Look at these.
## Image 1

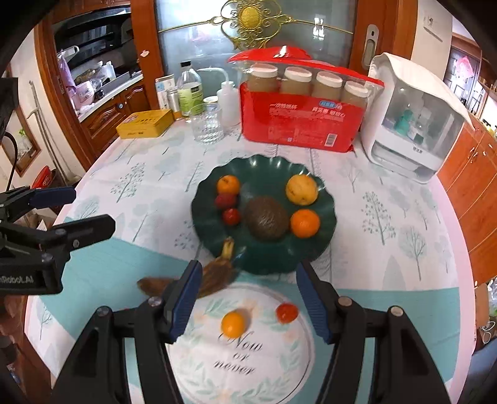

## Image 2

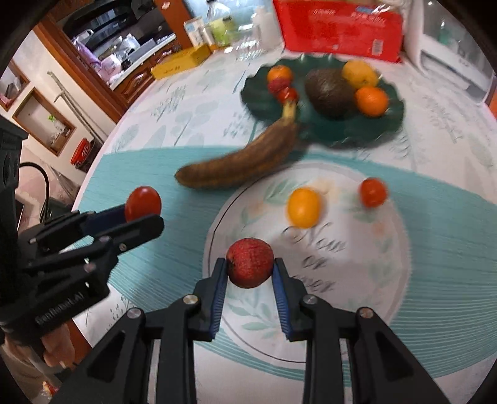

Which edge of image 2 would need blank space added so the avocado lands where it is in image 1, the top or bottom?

top

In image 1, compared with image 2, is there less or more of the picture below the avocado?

less

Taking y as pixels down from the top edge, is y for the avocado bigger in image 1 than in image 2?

yes

